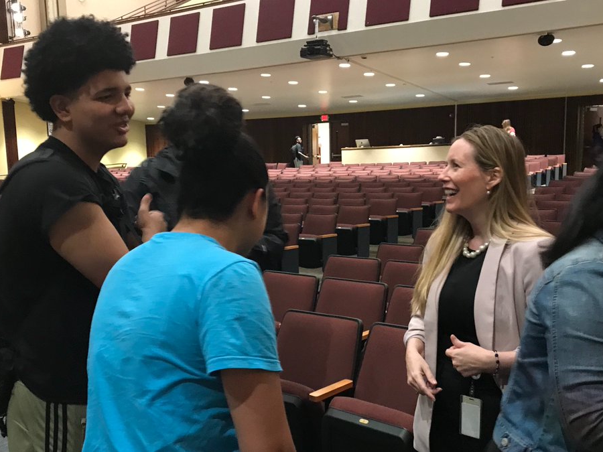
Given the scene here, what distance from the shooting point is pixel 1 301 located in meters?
1.20

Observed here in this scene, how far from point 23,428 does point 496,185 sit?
1.45 metres

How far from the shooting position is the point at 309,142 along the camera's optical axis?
71.4 ft

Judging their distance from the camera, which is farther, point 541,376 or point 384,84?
point 384,84

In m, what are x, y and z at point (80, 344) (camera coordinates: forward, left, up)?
(1.14, 0.48, -0.26)

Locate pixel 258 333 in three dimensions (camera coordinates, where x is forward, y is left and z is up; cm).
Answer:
(72, 6, -15)

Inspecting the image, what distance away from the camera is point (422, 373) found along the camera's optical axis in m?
1.54

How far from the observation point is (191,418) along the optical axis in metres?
0.75

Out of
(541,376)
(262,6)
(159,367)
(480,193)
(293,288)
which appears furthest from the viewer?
(262,6)

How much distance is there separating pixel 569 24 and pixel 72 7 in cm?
1326

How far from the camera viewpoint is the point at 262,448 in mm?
728

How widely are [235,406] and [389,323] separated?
1874 millimetres

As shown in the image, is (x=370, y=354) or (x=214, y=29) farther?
(x=214, y=29)

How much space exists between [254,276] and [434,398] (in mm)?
999

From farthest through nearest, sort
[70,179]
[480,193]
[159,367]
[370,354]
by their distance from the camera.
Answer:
1. [370,354]
2. [480,193]
3. [70,179]
4. [159,367]

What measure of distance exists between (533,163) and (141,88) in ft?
31.9

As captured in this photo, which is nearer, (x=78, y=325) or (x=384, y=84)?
(x=78, y=325)

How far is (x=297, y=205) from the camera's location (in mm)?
7053

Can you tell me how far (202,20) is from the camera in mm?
10667

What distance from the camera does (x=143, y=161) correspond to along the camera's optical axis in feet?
5.97

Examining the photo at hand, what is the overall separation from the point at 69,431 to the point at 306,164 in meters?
21.3

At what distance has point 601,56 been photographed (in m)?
9.97

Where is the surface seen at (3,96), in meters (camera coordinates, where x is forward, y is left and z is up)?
(14.83, 8.43, 3.67)
